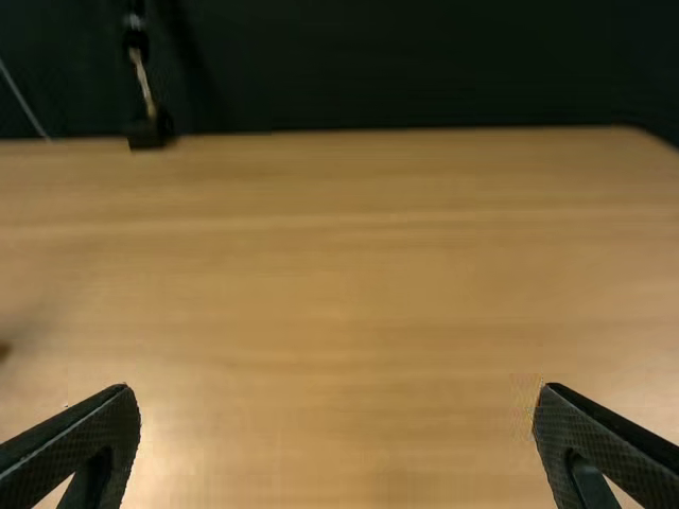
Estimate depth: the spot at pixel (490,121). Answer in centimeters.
65.9 cm
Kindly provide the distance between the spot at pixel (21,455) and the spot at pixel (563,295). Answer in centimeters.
35.3 cm
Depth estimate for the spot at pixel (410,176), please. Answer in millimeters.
490 mm
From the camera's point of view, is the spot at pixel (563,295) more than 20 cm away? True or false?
true
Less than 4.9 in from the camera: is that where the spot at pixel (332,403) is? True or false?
false
